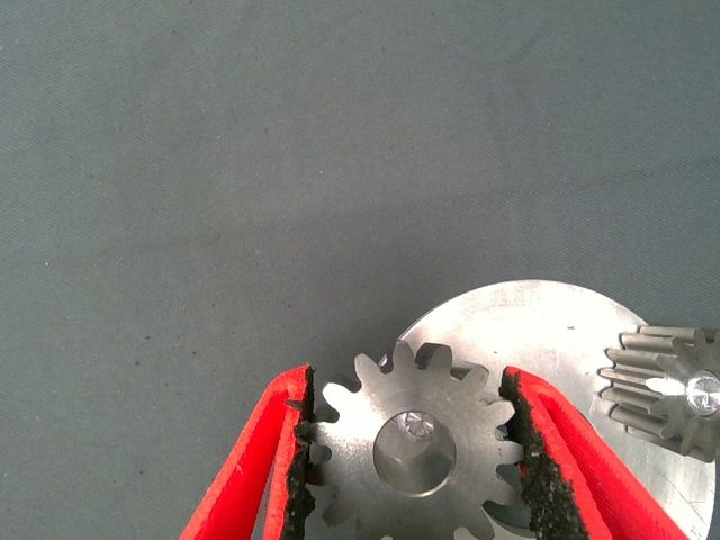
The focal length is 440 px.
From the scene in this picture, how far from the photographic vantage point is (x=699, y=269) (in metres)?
0.186

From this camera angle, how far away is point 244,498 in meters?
0.067

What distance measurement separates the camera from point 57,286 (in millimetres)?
164

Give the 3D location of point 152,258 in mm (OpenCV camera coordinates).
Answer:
(-82, -7, 168)

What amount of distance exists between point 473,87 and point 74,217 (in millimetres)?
168

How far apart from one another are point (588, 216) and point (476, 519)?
0.146m

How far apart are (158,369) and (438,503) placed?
127 mm

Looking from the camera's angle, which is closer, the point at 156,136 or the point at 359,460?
the point at 359,460

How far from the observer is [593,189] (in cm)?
18.5

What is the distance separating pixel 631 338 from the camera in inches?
6.51

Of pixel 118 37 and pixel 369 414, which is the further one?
pixel 118 37

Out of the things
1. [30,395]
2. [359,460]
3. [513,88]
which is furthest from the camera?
[513,88]

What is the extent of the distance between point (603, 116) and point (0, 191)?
24.6cm

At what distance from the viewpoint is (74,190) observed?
168 millimetres

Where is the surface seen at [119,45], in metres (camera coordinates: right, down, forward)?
(-0.099, -0.092, 0.174)

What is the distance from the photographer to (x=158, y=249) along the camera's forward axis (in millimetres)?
168

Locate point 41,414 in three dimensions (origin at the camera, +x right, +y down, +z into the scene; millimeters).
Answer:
(-120, 51, 160)

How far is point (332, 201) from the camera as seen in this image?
17.5cm

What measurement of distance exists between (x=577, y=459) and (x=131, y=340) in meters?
0.154

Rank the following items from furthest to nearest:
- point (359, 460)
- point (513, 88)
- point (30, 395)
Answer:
1. point (513, 88)
2. point (30, 395)
3. point (359, 460)

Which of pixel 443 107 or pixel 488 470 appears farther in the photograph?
pixel 443 107

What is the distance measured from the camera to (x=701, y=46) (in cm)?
19.6

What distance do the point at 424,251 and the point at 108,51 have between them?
0.490ft
